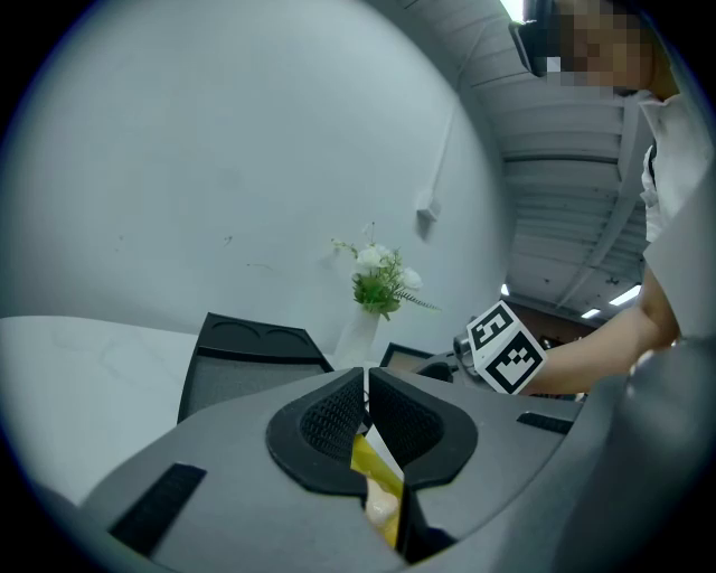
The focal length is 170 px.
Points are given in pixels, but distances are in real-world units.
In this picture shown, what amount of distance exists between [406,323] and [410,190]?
519 millimetres

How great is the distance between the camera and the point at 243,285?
324mm

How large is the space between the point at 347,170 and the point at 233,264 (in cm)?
36.0

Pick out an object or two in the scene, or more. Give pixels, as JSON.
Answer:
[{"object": "yellow box", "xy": [375, 473]}]

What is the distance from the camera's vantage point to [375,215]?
0.478 meters

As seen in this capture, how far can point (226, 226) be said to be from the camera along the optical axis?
28.0 cm

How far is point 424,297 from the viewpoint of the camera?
720 mm

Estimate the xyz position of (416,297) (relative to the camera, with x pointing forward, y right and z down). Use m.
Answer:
(0.687, 0.234, 0.046)

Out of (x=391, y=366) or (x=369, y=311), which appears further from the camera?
(x=391, y=366)

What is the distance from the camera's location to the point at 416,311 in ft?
2.340

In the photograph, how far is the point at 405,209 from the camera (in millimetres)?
540

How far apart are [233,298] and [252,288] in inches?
1.87

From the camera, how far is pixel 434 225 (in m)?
0.654

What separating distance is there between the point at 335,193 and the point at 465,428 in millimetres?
464

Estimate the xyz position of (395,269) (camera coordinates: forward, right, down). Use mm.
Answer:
(304, 63, -31)

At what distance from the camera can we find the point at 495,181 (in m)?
1.032

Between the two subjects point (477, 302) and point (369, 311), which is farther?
point (477, 302)

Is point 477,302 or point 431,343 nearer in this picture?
point 431,343
